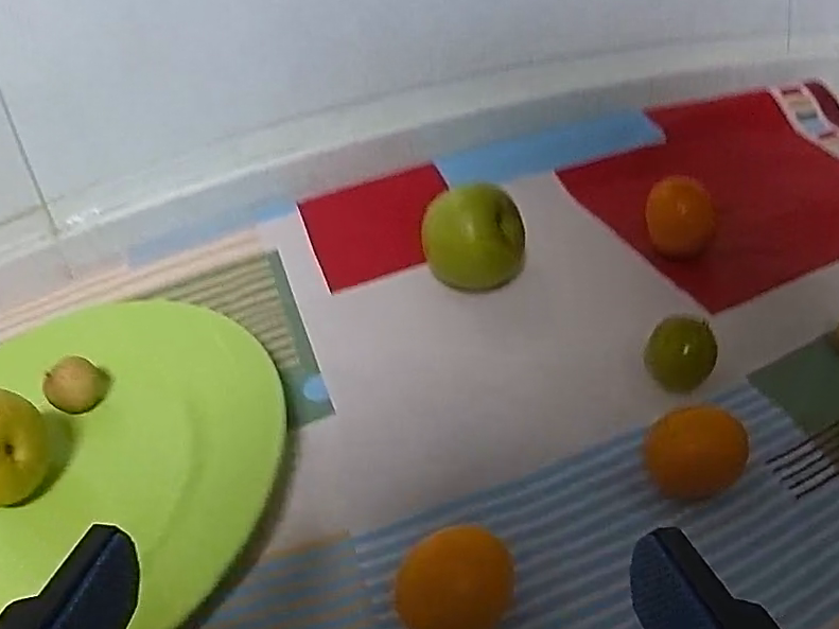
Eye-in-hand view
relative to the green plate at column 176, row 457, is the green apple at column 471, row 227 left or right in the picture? right
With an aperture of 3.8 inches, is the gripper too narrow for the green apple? no
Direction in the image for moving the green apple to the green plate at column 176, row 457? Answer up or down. down
